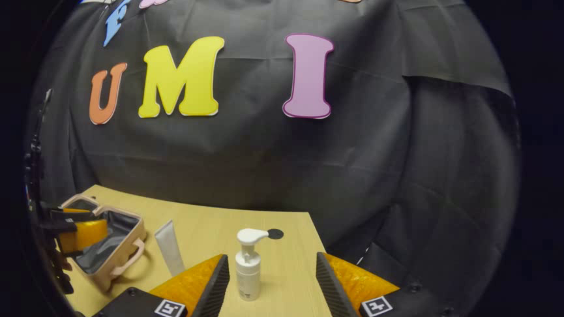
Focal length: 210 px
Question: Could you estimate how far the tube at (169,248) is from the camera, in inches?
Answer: 12.6 in

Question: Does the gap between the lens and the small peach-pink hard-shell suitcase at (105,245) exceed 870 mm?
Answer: no

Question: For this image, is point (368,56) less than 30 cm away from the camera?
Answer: no

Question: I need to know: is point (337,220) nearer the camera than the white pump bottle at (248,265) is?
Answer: no

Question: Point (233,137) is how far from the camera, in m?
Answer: 0.710 m

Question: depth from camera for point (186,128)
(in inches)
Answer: 27.4 in

